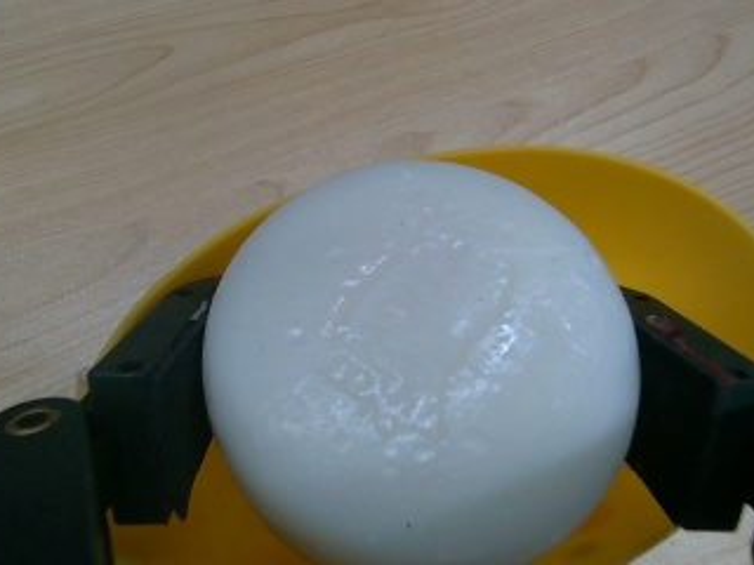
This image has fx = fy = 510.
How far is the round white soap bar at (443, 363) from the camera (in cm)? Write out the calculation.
Physical size: about 6.1 cm
Edge pixels: (206, 363), (637, 363)
Apparent size = 637 - 206 = 431 px
Depth = focal length * physical size / apparent size = 510 * 6.1 / 431 = 7.2 cm
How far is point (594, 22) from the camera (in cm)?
18.3
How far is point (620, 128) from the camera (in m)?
0.169
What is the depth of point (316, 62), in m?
0.172
